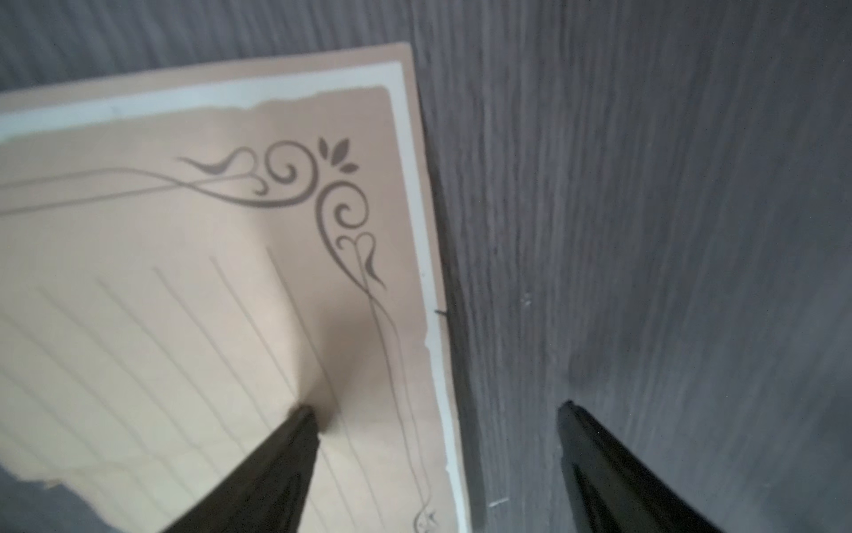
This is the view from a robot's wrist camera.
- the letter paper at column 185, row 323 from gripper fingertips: 7 cm
